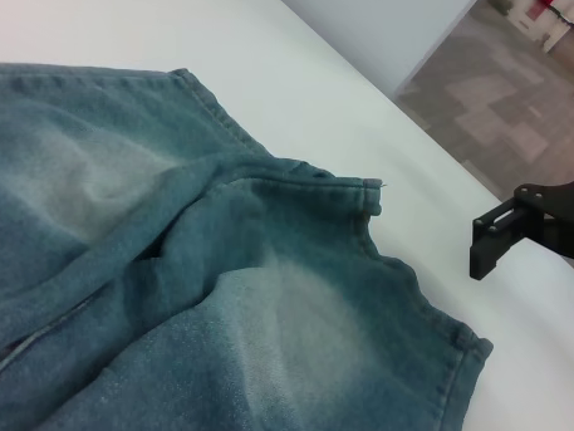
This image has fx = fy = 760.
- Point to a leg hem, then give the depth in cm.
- (428, 312), 52 centimeters
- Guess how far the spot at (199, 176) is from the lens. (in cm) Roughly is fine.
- Roughly 42 centimeters.
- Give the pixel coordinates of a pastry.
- Not in frame.
